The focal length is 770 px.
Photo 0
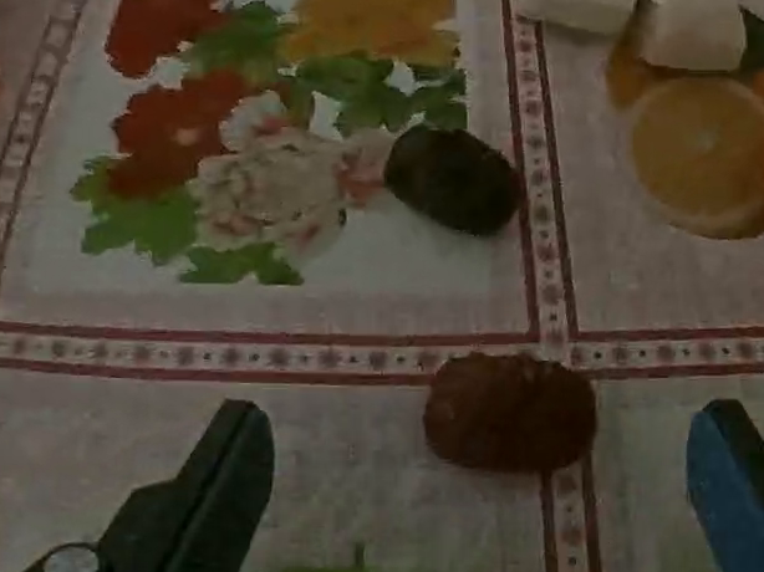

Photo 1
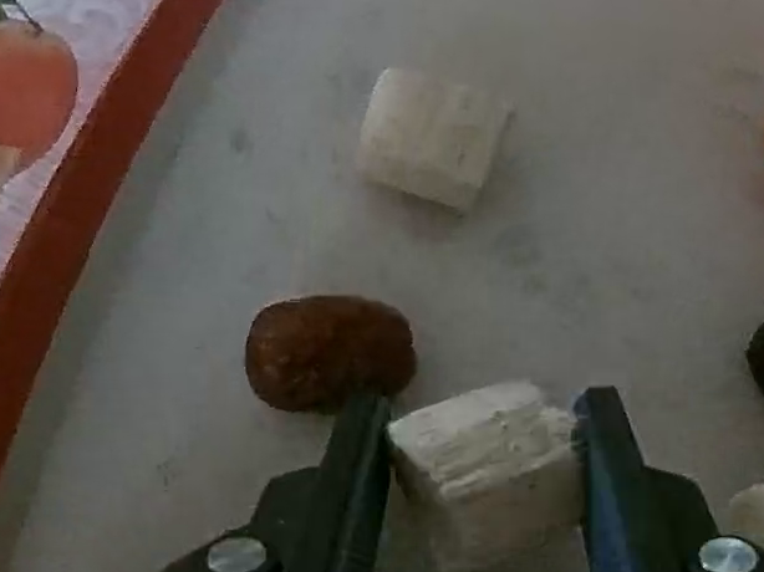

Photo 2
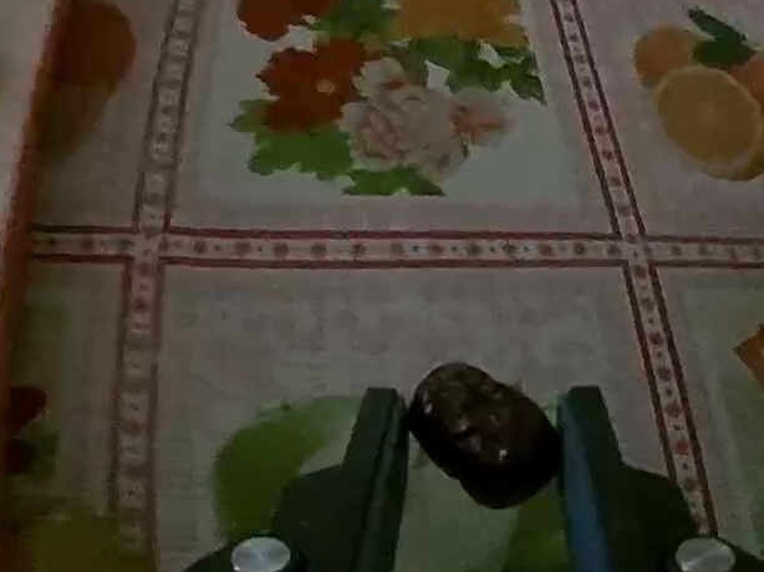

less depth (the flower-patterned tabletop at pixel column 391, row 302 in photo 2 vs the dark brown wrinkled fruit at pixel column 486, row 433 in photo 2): the dark brown wrinkled fruit
